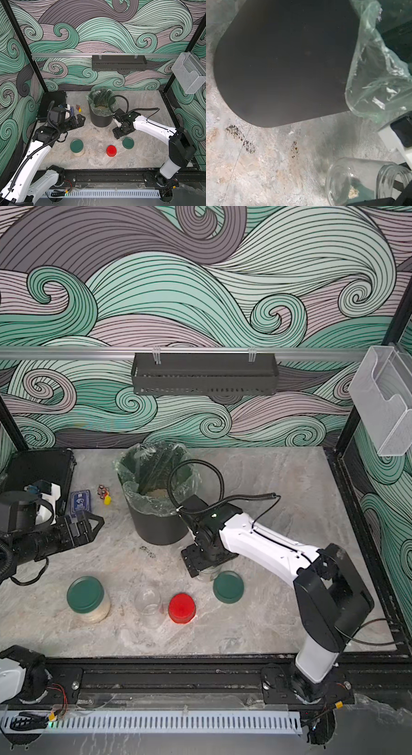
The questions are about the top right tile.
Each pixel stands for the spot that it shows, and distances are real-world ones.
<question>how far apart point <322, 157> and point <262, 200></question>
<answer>137 mm</answer>
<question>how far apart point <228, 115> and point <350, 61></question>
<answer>227 mm</answer>
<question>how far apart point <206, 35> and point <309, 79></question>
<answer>216 mm</answer>
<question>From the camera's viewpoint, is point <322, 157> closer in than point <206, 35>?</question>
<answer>no</answer>
